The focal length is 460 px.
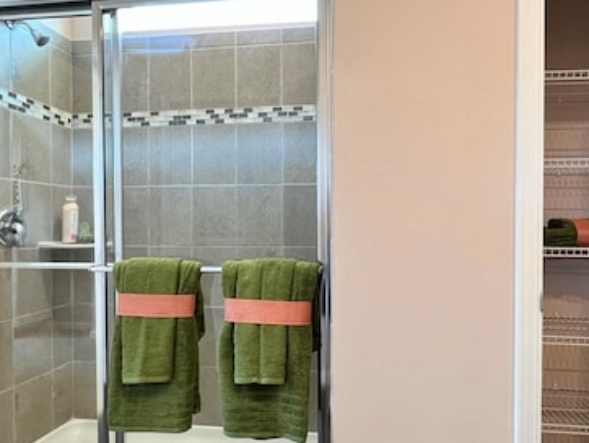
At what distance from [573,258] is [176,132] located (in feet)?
6.47

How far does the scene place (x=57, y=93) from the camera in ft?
8.02

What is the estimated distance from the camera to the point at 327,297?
1.44m

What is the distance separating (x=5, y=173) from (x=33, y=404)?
1115mm

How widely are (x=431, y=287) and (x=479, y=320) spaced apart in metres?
0.15

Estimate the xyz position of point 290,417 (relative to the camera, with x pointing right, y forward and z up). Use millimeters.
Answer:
(-9, 1459, -626)

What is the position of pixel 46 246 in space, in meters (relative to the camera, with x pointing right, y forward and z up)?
(-1.20, 2.35, -0.13)

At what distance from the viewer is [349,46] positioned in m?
1.27

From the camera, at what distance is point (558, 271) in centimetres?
209

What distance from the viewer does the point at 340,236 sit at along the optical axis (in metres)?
1.27

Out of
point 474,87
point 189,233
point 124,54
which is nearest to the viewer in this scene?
point 474,87

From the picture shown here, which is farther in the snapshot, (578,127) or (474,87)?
(578,127)

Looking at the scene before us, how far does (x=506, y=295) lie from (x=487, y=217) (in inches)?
8.3

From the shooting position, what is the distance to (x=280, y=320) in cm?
144

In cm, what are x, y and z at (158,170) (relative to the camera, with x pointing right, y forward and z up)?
(-68, 242, 25)

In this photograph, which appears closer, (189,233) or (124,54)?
(124,54)

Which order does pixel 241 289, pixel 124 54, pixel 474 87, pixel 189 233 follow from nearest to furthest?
pixel 474 87
pixel 241 289
pixel 124 54
pixel 189 233

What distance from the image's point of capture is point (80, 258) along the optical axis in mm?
2311

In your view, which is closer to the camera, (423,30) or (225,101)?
(423,30)

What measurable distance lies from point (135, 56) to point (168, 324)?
1.33 m

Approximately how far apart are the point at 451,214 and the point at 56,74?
2.14m

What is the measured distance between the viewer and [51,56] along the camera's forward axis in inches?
95.2

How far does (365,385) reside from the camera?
49.4 inches
